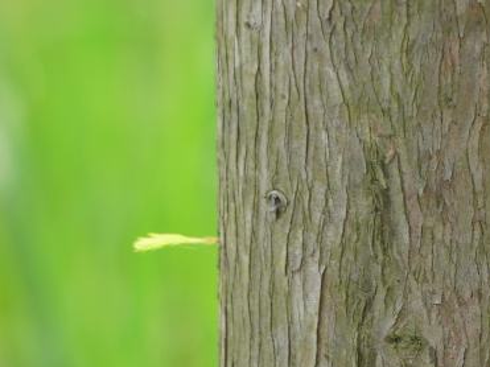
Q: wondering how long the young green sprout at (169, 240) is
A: 4.1 cm
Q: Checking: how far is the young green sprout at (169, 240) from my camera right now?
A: 90.7 cm
